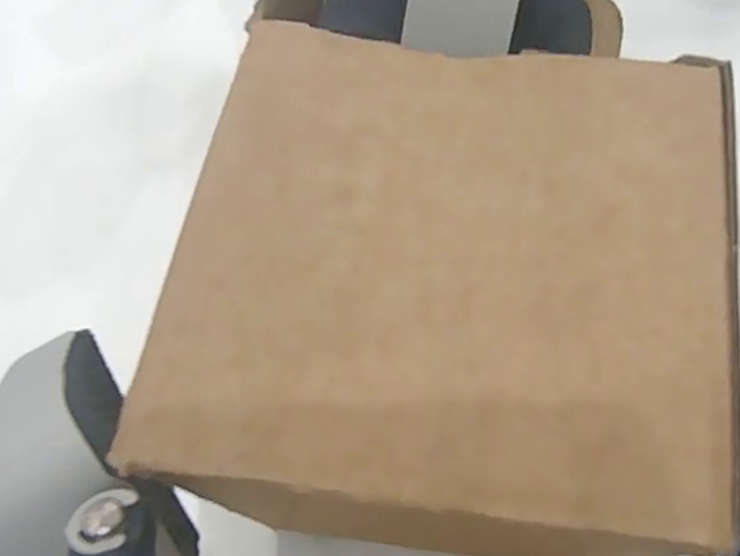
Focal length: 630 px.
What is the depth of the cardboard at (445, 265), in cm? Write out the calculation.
Real span ≈ 8.2 cm
Opposite edges: (188, 213), (736, 324)
Span in pixels = √((736 − 188)² + (324 − 213)²) = 559 px
Distance from the camera = focal length × real span ÷ span in pixels = 630 × 8.2 ÷ 559 = 9.2 cm
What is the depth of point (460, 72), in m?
0.108
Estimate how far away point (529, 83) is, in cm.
10.5
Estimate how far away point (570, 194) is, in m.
0.094
